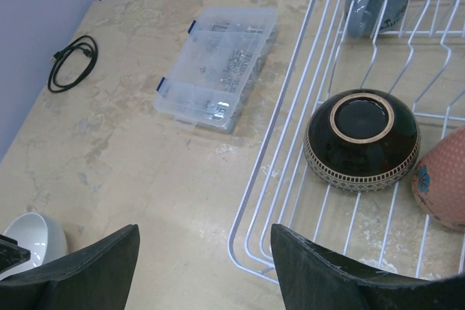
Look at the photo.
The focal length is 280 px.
1. When the salmon-pink mug is dragged toward the photo's centre, which side of it leads, left or right?
left
2. Which direction, right or left, would the salmon-pink mug travel in this view if relocated farther from the gripper on the same side?
right
